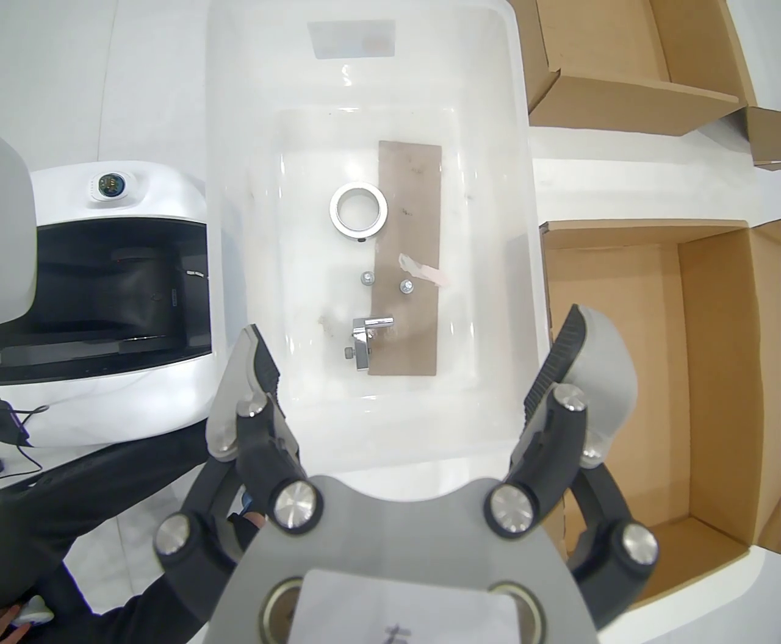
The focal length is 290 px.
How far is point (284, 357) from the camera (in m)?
0.253
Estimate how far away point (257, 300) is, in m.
0.250
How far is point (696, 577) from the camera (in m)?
0.222
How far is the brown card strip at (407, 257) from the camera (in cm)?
27.1
